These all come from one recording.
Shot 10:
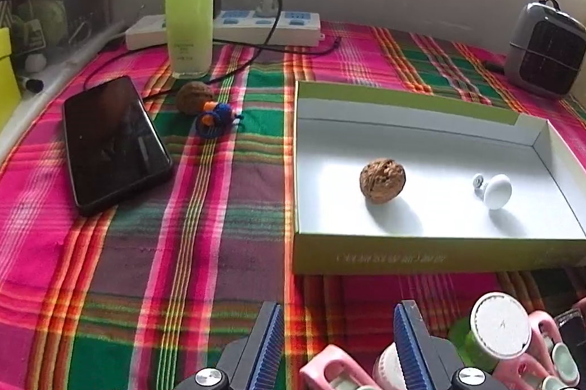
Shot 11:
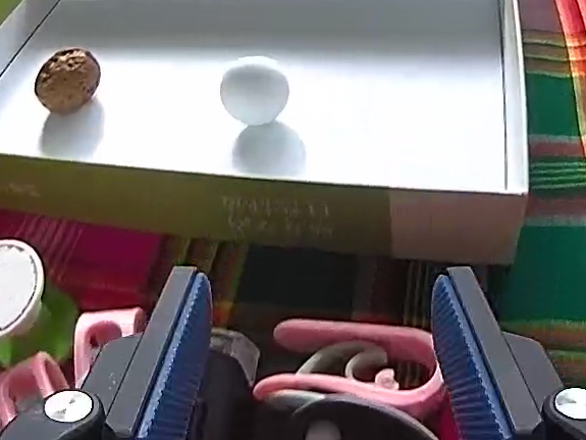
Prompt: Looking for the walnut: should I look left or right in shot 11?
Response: left

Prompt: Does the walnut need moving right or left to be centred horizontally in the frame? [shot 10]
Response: left

